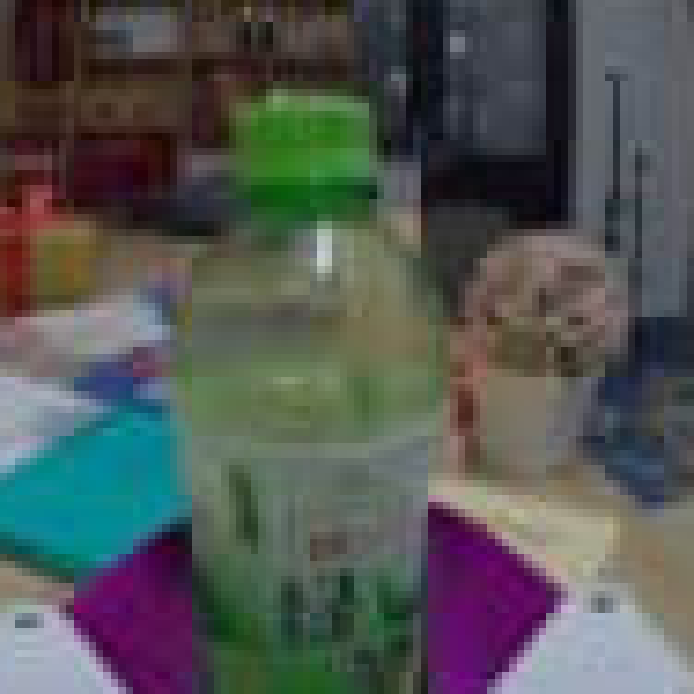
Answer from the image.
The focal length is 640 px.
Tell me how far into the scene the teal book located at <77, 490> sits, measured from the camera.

345 mm.

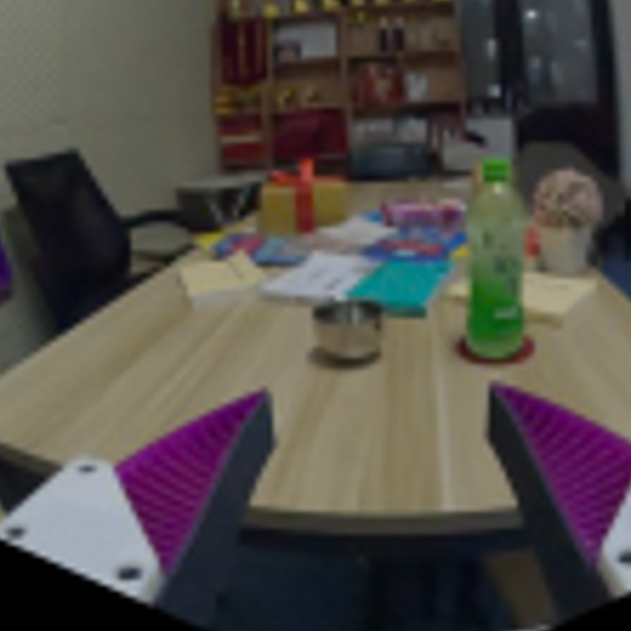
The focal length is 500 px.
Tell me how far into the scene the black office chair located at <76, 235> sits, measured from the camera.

1752 mm.

